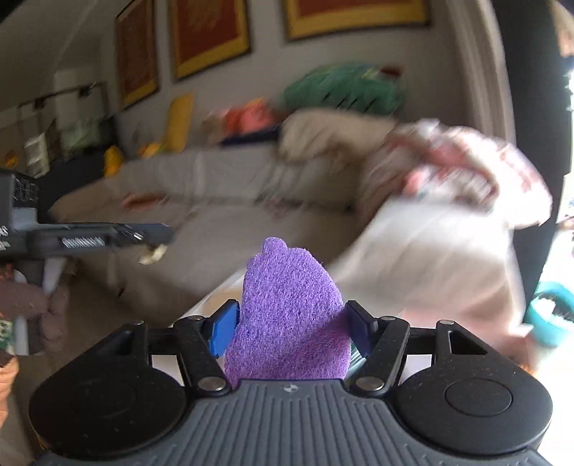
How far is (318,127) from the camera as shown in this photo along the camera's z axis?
91.8 cm

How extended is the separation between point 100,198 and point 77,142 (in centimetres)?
77.9

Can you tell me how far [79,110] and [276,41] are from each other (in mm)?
2303

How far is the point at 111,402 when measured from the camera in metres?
0.042

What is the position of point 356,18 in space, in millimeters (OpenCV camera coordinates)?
(297, -1008, 862)

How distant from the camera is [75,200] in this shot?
162.4 cm

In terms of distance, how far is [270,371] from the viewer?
110 mm

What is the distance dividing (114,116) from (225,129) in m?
1.709

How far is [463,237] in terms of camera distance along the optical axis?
334 millimetres

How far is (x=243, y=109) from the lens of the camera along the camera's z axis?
1261 millimetres

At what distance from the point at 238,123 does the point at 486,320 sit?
1.351m

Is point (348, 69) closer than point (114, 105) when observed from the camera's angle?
Yes

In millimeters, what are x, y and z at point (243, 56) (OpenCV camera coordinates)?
(-267, -1035, 1206)

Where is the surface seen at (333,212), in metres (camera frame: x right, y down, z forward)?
(0.161, -0.110, 0.991)

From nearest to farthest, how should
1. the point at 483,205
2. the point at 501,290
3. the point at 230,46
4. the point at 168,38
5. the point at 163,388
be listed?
the point at 163,388 → the point at 501,290 → the point at 483,205 → the point at 230,46 → the point at 168,38

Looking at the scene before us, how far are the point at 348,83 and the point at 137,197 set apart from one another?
1.360 meters

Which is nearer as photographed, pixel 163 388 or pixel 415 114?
pixel 163 388

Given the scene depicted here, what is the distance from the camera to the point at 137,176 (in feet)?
5.827

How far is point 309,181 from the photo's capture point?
1069 millimetres

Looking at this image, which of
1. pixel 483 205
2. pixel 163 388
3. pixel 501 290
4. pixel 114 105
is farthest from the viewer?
pixel 114 105

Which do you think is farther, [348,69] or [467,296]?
[348,69]

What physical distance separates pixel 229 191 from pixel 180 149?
590 millimetres

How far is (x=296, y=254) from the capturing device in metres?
0.139
